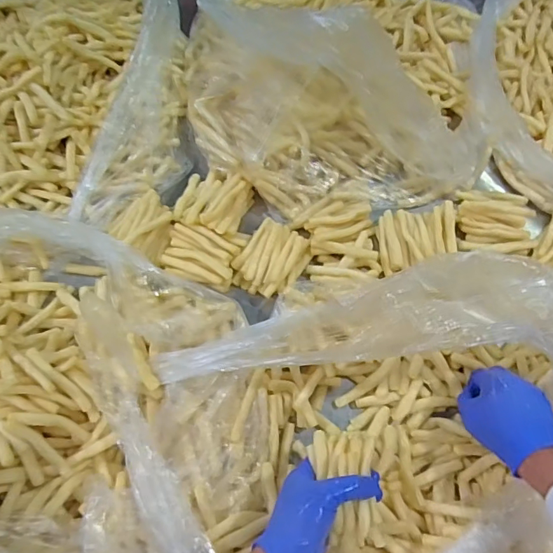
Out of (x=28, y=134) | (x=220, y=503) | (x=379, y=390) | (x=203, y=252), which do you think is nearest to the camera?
(x=220, y=503)

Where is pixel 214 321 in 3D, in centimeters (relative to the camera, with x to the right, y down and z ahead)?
(-8.2, 5.9, 63.0)

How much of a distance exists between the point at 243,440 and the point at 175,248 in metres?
0.287

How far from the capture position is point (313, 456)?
1.711 feet

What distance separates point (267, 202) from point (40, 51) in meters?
0.440

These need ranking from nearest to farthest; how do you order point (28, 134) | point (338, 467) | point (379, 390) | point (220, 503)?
point (338, 467)
point (220, 503)
point (379, 390)
point (28, 134)

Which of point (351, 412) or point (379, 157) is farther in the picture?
point (379, 157)

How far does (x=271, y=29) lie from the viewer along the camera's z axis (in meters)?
0.657

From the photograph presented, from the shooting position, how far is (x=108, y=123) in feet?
2.456

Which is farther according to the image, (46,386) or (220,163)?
(220,163)

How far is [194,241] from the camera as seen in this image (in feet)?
2.274

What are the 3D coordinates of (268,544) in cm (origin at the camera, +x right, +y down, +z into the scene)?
(-0.7, 24.2, 43.2)

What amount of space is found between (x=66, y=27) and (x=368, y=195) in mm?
577

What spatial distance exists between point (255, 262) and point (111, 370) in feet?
0.790

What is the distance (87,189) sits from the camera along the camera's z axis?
71.0 cm

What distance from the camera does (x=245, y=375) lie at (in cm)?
59.8

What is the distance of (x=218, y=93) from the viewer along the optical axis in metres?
0.782

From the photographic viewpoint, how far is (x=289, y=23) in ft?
2.055

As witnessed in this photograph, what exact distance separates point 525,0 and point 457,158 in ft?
1.422

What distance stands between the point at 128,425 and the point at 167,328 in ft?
0.389

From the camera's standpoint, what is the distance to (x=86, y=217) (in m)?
0.719

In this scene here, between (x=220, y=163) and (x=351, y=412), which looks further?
(x=220, y=163)

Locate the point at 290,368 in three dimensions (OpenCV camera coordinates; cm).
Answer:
(1.8, 12.0, 61.8)
